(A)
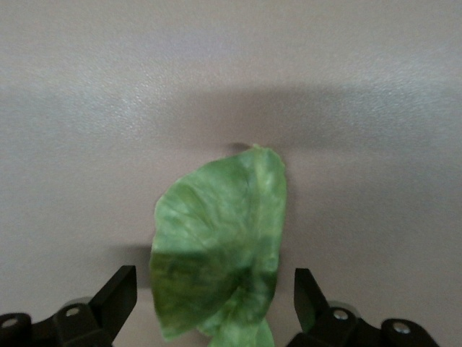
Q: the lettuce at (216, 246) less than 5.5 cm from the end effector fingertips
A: yes
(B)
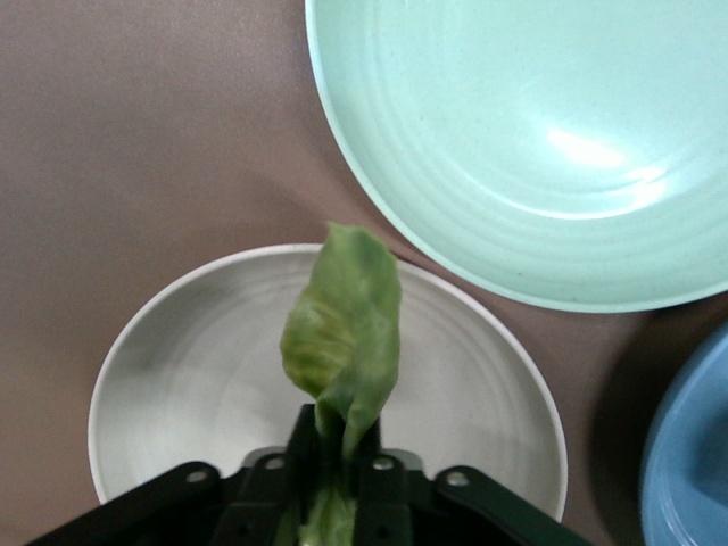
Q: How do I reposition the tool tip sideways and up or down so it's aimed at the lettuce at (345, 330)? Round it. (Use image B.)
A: For the TCP to aim directly at the lettuce at (345, 330), the required in-plane correction is 0 cm right and 5 cm up.
